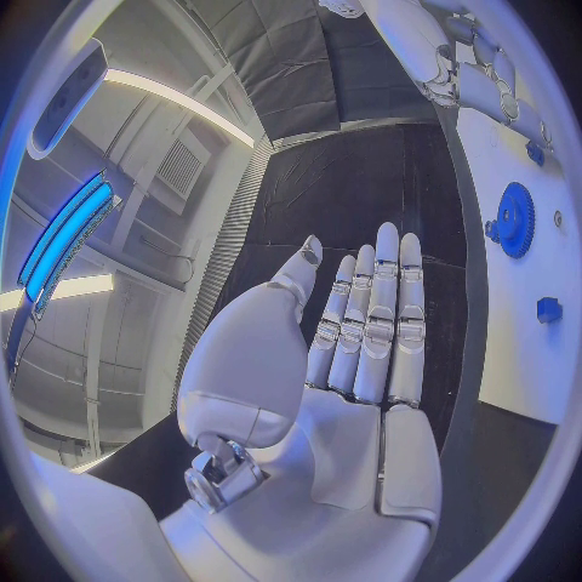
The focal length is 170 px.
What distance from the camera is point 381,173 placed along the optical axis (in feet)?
2.34

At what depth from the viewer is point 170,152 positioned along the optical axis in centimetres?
148.4

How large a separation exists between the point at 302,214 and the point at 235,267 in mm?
590

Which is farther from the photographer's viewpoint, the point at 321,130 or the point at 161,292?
the point at 161,292

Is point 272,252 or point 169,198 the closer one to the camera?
point 272,252

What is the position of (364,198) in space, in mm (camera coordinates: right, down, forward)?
(363, -380, 745)

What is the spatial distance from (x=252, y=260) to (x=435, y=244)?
41.26 inches

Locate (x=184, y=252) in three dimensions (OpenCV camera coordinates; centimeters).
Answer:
(-138.9, -39.7, 183.7)

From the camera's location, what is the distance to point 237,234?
1.36 metres

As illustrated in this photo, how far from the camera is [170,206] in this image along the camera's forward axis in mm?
1712

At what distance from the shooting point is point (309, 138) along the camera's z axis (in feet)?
3.54

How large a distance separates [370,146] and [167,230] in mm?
2329

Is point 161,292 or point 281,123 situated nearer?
point 281,123

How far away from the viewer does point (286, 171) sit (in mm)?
1119

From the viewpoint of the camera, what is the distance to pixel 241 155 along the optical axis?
1706 millimetres

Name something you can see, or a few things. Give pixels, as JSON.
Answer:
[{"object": "gear", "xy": [515, 218]}]

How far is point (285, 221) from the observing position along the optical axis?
39.93 inches

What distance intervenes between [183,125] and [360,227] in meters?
2.25
